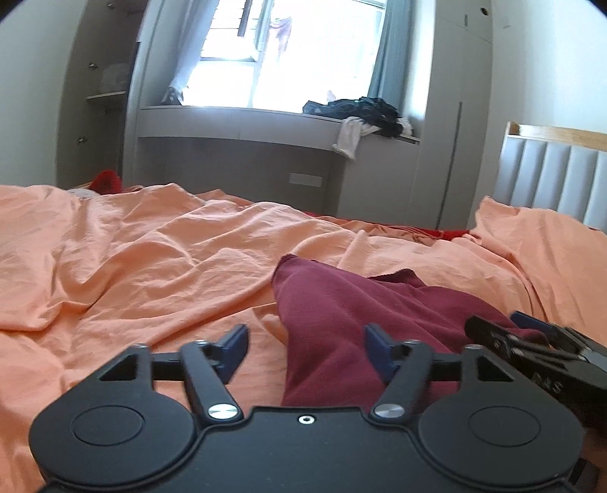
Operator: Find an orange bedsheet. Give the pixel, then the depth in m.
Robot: <152, 258>, 0.4 m
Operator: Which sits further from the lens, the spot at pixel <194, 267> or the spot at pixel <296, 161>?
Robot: Comparing the spot at pixel <296, 161> with the spot at pixel <194, 267>, the object at greater depth is the spot at pixel <296, 161>.
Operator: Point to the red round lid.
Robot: I don't see the red round lid anywhere in the frame.
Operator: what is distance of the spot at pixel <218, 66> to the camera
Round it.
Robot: The camera is separated from the spot at pixel <218, 66> by 1.8 m.
